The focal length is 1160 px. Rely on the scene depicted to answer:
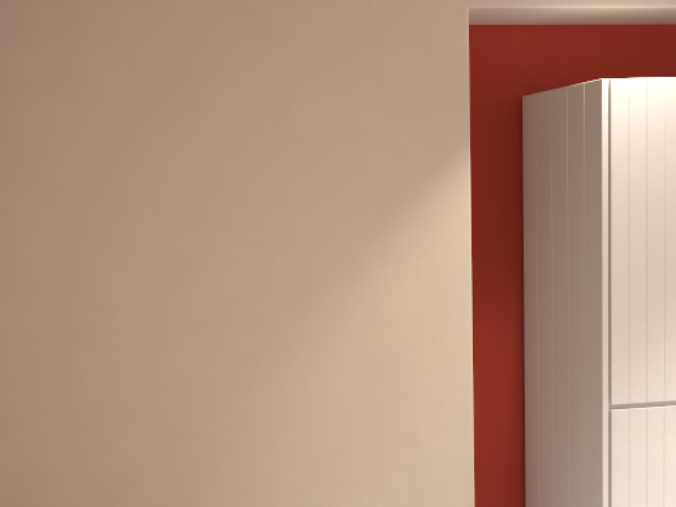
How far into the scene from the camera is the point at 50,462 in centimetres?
438

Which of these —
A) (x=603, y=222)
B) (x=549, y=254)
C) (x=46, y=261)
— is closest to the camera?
(x=46, y=261)

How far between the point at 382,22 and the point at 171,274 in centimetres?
131

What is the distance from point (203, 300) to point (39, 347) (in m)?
0.67

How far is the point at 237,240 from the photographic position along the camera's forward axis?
15.0 ft

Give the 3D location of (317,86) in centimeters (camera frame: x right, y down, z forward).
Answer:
(-9, -66, 463)

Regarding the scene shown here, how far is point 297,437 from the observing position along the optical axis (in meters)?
4.66

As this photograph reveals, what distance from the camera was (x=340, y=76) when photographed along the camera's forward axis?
4.65 meters

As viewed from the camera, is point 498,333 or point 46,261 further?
point 498,333

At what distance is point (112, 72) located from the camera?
4398 millimetres

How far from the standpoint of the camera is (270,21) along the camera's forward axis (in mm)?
4563

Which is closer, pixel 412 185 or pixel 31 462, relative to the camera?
pixel 31 462

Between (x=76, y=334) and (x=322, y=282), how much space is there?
100 centimetres

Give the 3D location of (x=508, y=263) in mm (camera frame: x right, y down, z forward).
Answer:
(767, 50, 5351)

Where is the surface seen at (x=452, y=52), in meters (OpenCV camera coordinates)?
(0.46, -0.81, 4.78)

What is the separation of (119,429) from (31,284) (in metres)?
0.66

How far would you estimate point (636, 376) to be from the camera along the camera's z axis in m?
4.72

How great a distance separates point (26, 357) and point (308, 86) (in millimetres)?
1532

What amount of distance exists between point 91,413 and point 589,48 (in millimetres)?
2781

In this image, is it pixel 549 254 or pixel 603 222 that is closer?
pixel 603 222

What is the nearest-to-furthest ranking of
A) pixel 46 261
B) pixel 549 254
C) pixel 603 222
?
pixel 46 261 → pixel 603 222 → pixel 549 254

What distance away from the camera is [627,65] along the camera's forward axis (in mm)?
5474

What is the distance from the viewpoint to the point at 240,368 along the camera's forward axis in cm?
458
